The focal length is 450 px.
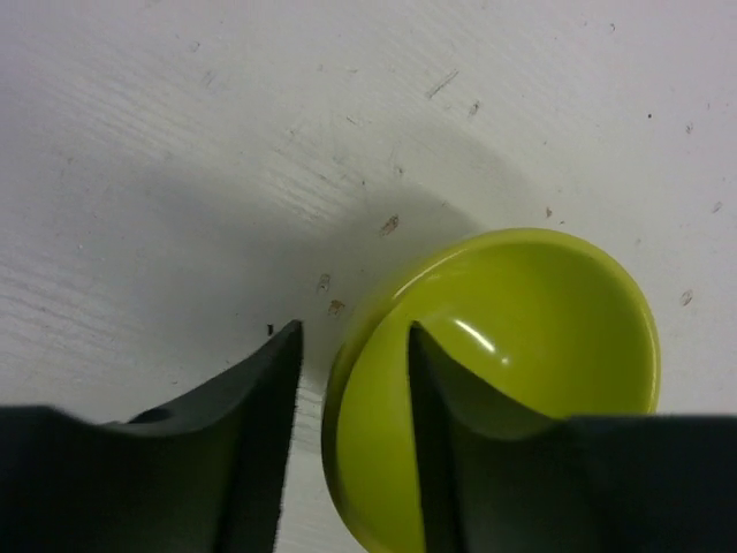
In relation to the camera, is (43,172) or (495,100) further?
(495,100)

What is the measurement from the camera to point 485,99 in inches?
6.69

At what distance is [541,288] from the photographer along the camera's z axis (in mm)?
149

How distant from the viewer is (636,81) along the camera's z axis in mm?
188

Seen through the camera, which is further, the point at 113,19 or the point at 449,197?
the point at 449,197

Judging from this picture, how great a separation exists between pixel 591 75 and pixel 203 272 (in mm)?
170

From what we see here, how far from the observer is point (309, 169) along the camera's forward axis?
156 millimetres

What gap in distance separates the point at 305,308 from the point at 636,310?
0.110m

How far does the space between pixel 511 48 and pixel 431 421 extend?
0.146 metres

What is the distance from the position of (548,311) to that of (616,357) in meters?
0.026

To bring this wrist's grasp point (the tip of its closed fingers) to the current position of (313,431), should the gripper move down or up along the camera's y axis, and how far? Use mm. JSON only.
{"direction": "down", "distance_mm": 35}

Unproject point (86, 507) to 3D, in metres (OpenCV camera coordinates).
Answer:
(-0.029, 0.023, 0.045)

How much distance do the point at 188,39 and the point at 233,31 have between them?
14mm

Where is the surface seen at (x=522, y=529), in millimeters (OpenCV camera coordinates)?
(15, 25, 44)

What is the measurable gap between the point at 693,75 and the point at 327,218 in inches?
6.92

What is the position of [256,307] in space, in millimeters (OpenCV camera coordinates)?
(-43, 10, 160)

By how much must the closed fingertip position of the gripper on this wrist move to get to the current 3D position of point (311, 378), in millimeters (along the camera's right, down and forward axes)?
(-16, 13, 24)

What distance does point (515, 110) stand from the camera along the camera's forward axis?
17.4 cm

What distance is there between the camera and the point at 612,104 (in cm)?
18.7

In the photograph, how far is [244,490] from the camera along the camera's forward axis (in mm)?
85

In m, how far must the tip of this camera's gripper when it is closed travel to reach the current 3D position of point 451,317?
0.041

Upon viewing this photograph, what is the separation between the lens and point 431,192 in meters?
0.171

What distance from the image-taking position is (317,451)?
179 mm

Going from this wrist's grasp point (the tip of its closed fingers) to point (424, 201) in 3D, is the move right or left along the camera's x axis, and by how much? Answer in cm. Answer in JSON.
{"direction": "right", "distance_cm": 2.7}

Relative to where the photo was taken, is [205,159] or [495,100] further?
[495,100]
